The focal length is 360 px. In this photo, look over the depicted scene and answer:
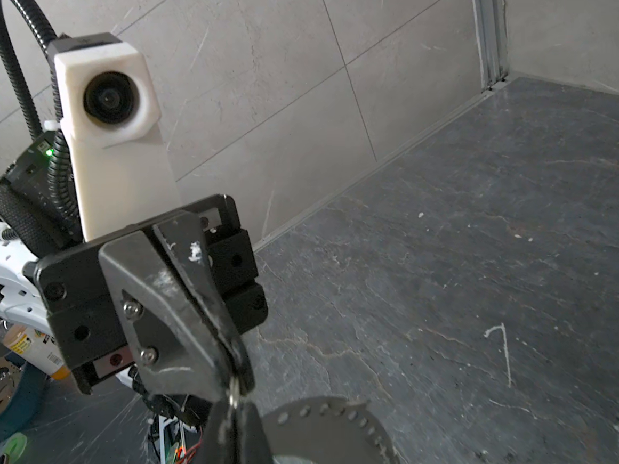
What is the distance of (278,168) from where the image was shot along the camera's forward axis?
2.422 ft

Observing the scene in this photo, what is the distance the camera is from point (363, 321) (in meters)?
0.530

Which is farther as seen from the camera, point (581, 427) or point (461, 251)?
point (461, 251)

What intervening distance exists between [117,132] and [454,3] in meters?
0.784

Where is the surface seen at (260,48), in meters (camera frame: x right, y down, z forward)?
(-0.090, -0.303, 0.613)

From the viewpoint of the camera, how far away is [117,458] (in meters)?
0.512

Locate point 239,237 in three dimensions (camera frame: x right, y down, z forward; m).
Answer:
(-0.039, 0.003, 0.186)

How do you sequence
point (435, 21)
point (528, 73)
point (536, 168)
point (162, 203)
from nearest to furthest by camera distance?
point (162, 203), point (536, 168), point (435, 21), point (528, 73)

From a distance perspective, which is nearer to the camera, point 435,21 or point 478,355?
point 478,355

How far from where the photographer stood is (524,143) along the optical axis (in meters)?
0.644

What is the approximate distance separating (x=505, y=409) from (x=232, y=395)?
1.308ft

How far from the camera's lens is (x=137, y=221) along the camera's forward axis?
0.168 metres

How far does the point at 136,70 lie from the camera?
0.399 feet

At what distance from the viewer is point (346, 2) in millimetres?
641

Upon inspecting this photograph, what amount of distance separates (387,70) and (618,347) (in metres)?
0.532

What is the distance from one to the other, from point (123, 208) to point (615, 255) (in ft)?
1.738

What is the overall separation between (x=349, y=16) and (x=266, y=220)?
0.401 meters

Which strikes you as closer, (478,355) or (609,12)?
(478,355)

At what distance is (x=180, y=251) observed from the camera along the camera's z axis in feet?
0.437

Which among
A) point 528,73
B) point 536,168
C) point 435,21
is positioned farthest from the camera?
point 528,73

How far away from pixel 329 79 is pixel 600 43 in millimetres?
406

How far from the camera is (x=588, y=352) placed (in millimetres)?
426

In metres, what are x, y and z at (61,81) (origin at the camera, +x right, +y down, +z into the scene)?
(-0.089, -0.051, 0.111)
